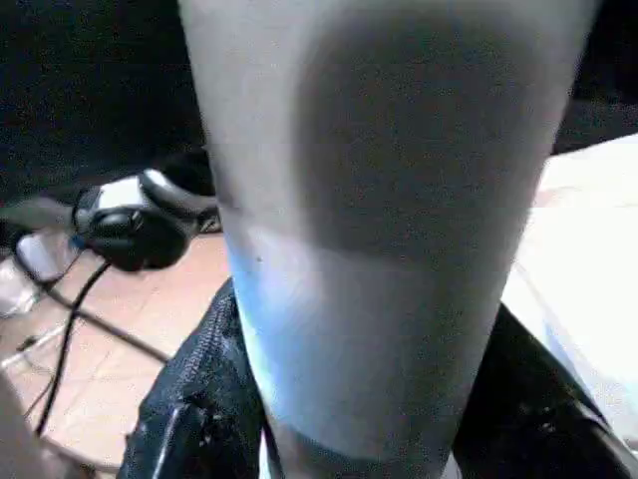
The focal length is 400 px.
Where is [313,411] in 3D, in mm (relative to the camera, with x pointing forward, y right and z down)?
(67, -1, 28)

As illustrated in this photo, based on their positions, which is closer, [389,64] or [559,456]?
[389,64]

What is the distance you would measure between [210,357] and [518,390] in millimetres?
54

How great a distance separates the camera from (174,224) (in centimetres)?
26.6

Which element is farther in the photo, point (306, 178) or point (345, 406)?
point (345, 406)

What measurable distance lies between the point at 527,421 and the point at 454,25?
2.44 inches

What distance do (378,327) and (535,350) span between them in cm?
3.8

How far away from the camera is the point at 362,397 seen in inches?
2.44

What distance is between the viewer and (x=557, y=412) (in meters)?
0.062

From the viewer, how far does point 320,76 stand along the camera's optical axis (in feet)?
0.124

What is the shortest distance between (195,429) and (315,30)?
0.186ft

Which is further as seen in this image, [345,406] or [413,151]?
[345,406]

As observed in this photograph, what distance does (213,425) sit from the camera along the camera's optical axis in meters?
0.063

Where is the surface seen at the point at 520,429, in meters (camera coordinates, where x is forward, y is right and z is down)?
(0.066, 0.034, 0.031)

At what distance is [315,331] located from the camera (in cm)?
5.6

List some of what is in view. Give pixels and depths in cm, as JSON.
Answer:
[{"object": "black headset", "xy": [130, 225], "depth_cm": 25.8}]

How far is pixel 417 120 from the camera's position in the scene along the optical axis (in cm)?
3.9

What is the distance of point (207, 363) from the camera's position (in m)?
0.069
